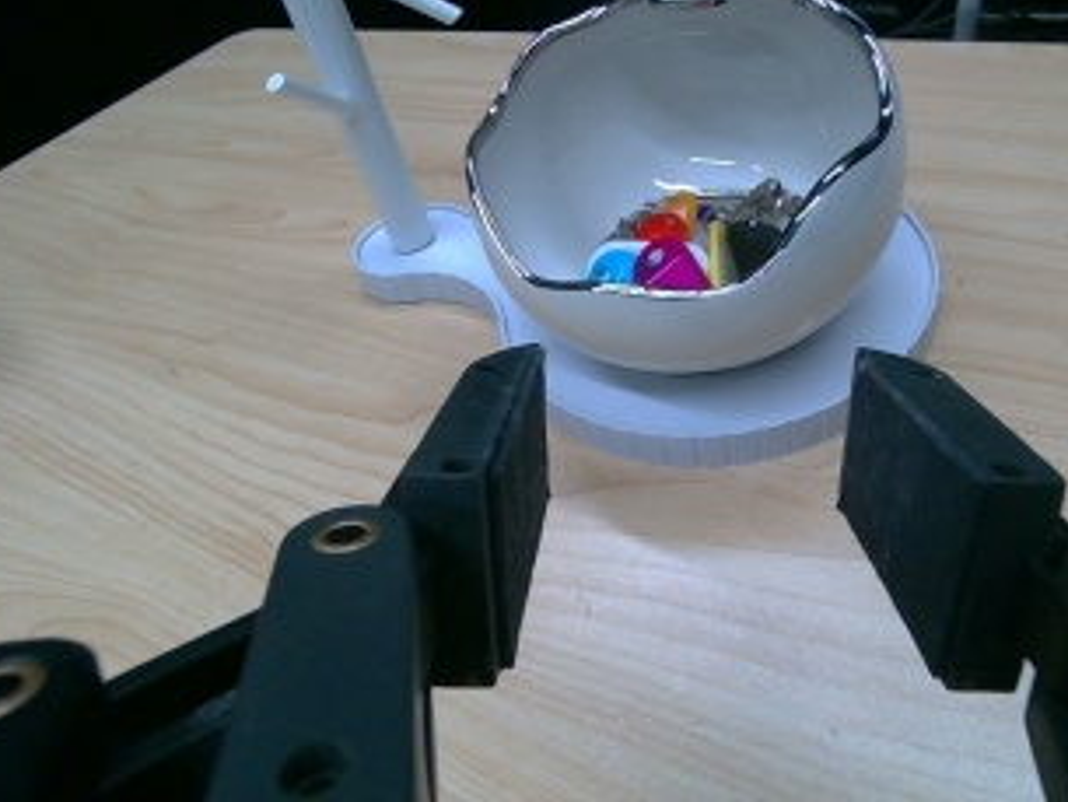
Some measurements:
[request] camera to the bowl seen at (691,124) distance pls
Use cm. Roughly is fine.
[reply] 29 centimeters
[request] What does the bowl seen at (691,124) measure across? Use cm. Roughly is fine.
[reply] 13 centimeters
